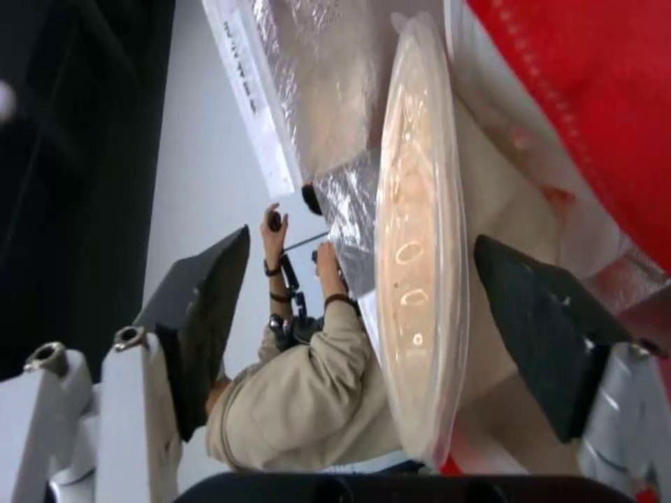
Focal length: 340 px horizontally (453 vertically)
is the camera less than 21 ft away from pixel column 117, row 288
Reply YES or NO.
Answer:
YES.
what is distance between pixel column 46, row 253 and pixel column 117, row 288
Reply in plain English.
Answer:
They're about 1.8 ft apart.
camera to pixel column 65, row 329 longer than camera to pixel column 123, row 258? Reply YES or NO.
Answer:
NO.
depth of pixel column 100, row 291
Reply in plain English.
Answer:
Somewhere near 9.5 ft.
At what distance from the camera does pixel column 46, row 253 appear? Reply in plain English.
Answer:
Approximately 8.6 ft.
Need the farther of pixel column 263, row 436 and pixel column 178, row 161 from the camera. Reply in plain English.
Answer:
The more distant is pixel column 178, row 161.
